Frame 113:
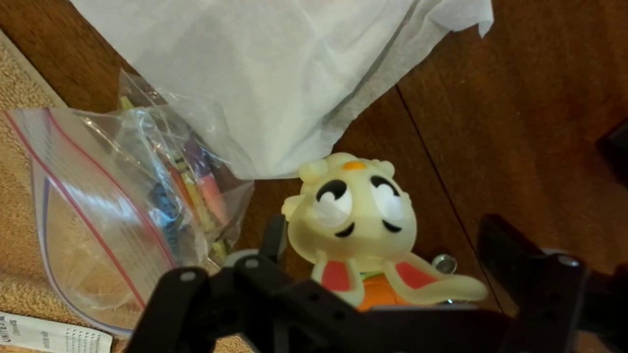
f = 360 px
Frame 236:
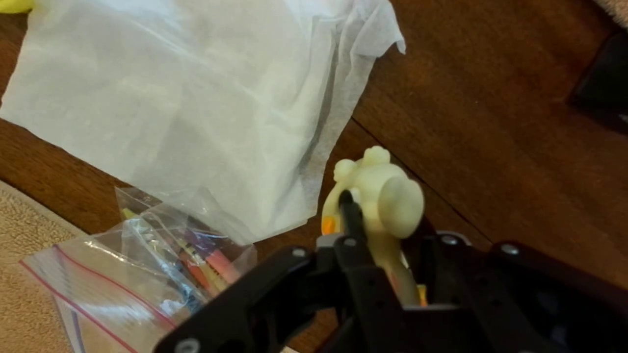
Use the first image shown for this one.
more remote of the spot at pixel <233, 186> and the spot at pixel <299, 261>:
spot at pixel <299, 261>
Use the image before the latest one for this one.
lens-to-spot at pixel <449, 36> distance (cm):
21.1
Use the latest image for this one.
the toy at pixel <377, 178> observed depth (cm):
17.3
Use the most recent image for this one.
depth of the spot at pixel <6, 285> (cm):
24.1
